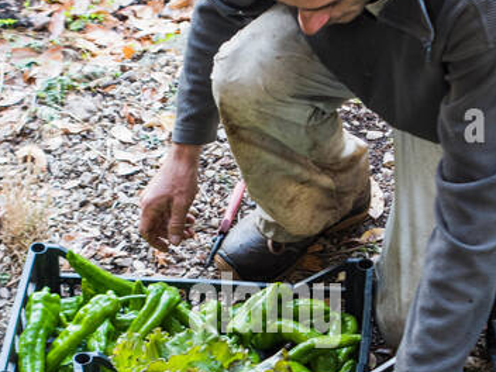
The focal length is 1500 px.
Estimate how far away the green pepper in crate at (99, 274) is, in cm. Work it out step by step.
Endpoints: (64, 257), (142, 294)
True size ~ 27.7 cm
Apparent size = sqrt((142 - 64)**2 + (294 - 257)**2) = 86 px
Depth = focal length * true size / apparent size = 1500 * 27.7 / 86 = 483.1 cm
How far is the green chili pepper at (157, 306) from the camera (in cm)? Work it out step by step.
Endpoints: (130, 322), (186, 322)
True size ~ 17.3 cm
Apparent size = 186 - 130 = 56 px
Depth = focal length * true size / apparent size = 1500 * 17.3 / 56 = 463.4 cm
